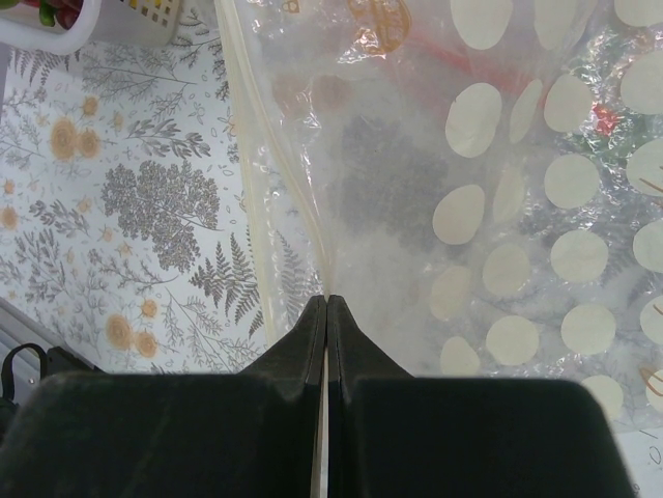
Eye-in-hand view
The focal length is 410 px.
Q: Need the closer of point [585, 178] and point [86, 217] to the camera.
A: Point [585, 178] sits closer.
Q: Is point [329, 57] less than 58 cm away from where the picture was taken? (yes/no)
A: Yes.
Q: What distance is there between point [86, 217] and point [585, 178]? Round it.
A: Straight line: 47 cm.
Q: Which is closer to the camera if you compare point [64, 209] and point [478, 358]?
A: Closer: point [478, 358]
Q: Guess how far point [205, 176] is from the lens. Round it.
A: Close to 37 cm.
